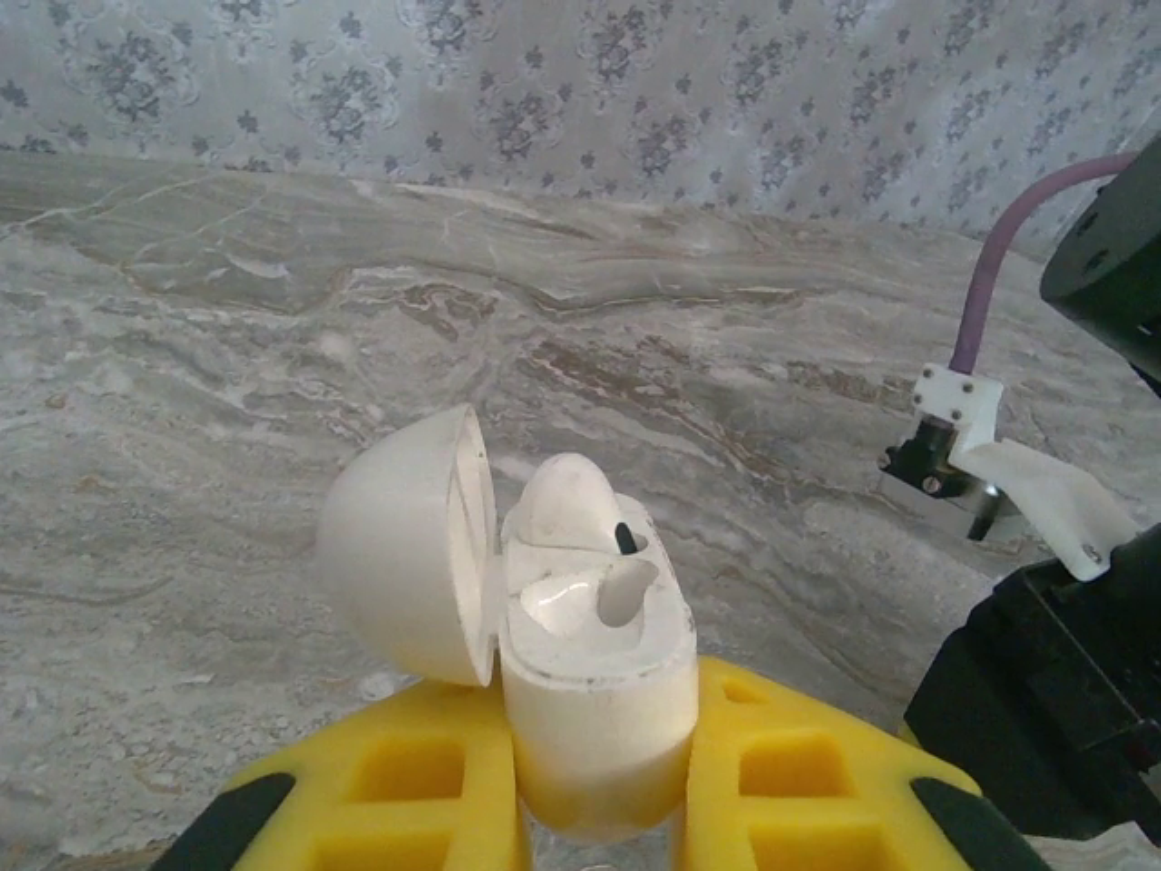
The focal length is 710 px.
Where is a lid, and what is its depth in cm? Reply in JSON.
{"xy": [405, 543], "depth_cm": 6.7}
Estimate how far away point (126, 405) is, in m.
0.278
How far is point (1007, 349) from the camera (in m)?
0.546
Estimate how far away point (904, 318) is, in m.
0.533
